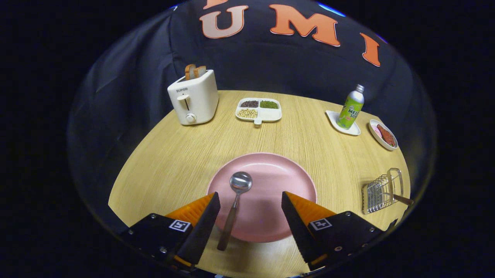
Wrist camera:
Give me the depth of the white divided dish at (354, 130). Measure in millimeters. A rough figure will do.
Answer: 362 millimeters
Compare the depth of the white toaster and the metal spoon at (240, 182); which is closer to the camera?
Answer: The metal spoon
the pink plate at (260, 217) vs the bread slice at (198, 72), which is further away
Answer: The bread slice
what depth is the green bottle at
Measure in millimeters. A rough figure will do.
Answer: 286 millimeters
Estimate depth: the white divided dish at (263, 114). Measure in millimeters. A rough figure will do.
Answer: 409 millimeters
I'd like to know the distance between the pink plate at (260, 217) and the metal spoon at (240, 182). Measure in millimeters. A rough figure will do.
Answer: 88 millimeters
